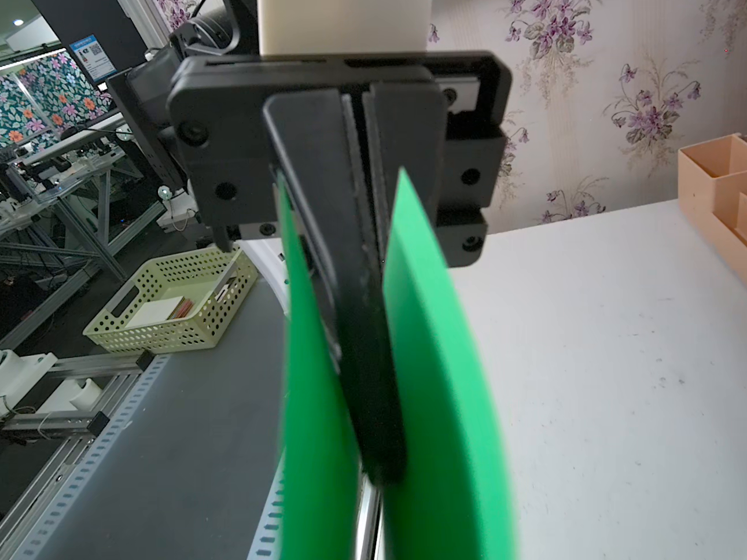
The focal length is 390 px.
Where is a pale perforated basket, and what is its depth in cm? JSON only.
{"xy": [192, 282], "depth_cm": 90.5}
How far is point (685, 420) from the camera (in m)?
0.37
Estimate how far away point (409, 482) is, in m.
0.06
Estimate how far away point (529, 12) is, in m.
0.55
